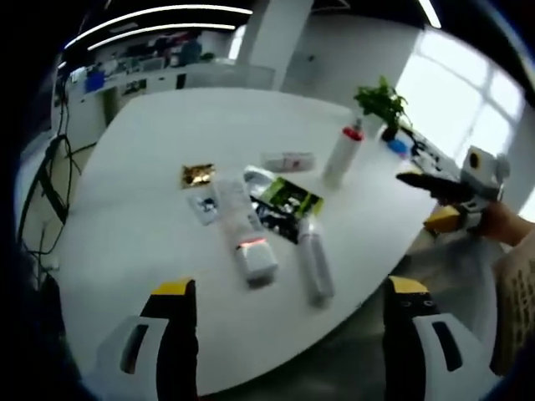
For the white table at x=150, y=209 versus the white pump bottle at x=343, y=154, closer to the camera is the white table.
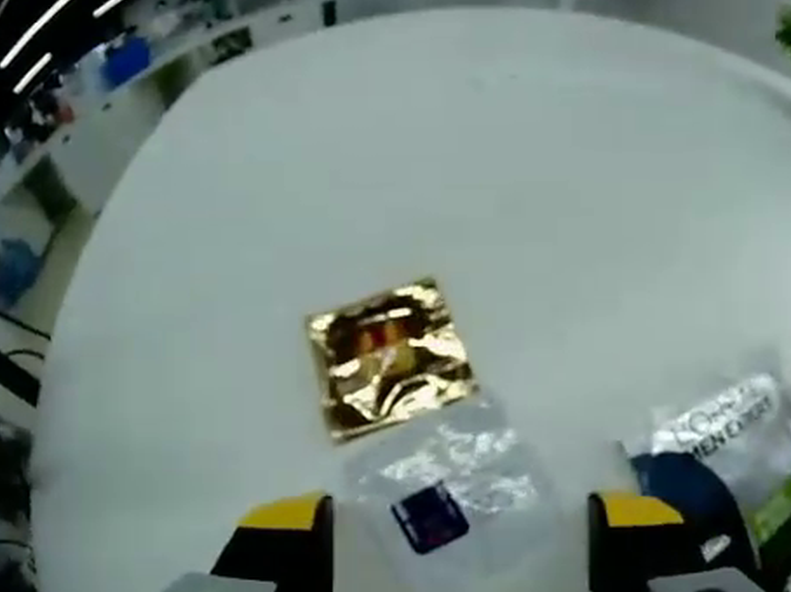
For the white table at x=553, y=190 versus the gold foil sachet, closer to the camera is the gold foil sachet.
